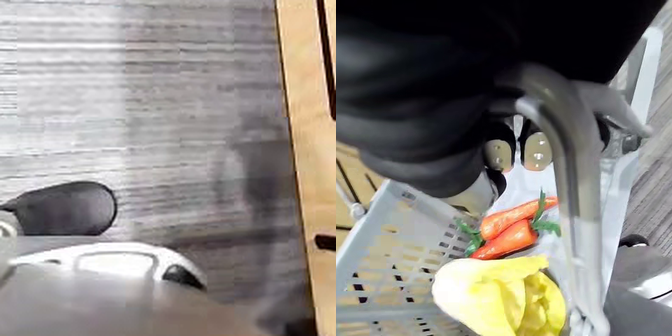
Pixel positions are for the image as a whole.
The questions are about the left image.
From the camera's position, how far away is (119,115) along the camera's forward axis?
0.611 m

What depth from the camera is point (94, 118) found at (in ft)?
1.991

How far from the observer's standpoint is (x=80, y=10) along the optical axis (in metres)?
0.609

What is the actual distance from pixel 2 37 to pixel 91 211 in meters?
0.217

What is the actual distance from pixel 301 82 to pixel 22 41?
316 mm

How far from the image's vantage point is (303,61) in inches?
21.25

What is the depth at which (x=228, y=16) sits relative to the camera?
0.641m

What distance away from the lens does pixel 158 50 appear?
2.043 ft

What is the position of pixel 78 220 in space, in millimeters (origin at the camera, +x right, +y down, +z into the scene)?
(-90, 52, 569)

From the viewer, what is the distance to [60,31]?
0.605 meters

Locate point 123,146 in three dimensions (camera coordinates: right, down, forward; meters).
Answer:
(-0.050, -0.026, 0.611)

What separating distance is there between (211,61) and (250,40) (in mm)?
62

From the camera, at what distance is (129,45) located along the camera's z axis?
0.617 metres

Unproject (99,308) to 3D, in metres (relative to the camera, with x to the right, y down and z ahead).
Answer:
(-0.025, 0.053, 0.214)

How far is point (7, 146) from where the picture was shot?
0.591 m
